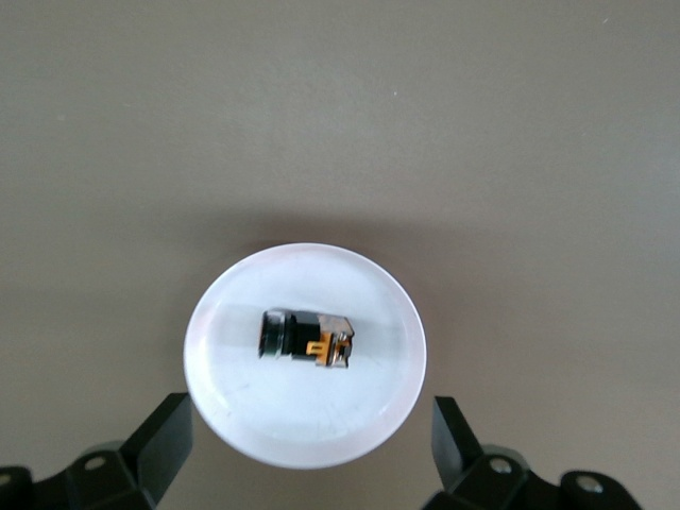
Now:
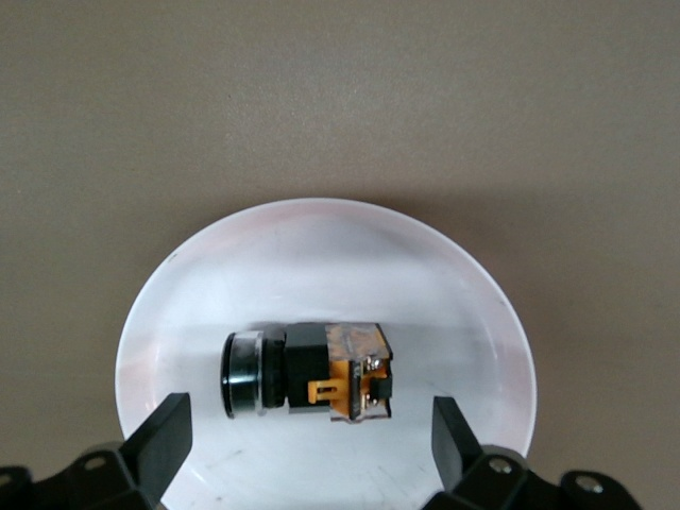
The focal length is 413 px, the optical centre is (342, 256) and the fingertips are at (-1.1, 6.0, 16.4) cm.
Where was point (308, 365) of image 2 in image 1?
[309, 333]
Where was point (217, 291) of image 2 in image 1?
[254, 285]
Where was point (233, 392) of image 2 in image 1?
[267, 343]
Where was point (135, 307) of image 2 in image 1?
[210, 288]
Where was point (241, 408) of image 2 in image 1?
[268, 353]
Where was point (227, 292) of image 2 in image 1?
[260, 287]
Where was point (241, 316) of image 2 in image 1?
[265, 301]
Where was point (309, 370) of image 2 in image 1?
[309, 336]
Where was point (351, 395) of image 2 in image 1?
[329, 352]
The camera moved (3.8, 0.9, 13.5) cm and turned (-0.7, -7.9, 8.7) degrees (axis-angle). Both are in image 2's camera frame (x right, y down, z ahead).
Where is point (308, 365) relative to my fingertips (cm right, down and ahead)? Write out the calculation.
In image 1: (309, 333)
Lens distortion: small
With the camera's turn undone = (309, 333) rotated by (0.7, 7.9, -8.7) degrees = (377, 328)
Parallax in x = 377 - 308 = 69 px
Pixels from centre = 377 - 342 = 35 px
Depth = (focal length · move right - pixels from centre · move ahead) / parallax = (413 · 3.8 - 35 · 13.5) / 69 = (1569.4 - 472.5) / 69 = 1096.9 / 69 = 15.9 cm
Right of the camera = (x - centre x) · depth / focal length = (308 - 342) · 15.9 / 413 = -1.3 cm
Down from the camera = (y - centre y) · depth / focal length = (365 - 256) · 15.9 / 413 = 4.2 cm
From the fingertips = (right, down, depth) - fingertips = (-1.3, 4.2, 15.9) - (-1.1, 6.0, 16.4) = (-0.2, -1.8, -0.5) cm
Between the fingers? no
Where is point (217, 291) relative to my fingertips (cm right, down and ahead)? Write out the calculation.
In image 1: (254, 285)
Lens distortion: small
With the camera's turn undone = (254, 285) rotated by (0.7, 7.9, -8.7) degrees = (317, 288)
Parallax in x = 317 - 217 = 100 px
Pixels from centre = 317 - 342 = -25 px
Depth = (focal length · move right - pixels from centre · move ahead) / parallax = (413 · 3.8 - (-25) · 13.5) / 100 = (1569.4 - (-337.5)) / 100 = 1906.9 / 100 = 19.1 cm
Right of the camera = (x - centre x) · depth / focal length = (217 - 342) · 19.1 / 413 = -5.8 cm
Down from the camera = (y - centre y) · depth / focal length = (291 - 256) · 19.1 / 413 = 1.6 cm
From the fingertips = (right, down, depth) - fingertips = (-5.8, 1.6, 19.1) - (-1.1, 6.0, 16.4) = (-4.7, -4.4, 2.7) cm
Between the fingers? no
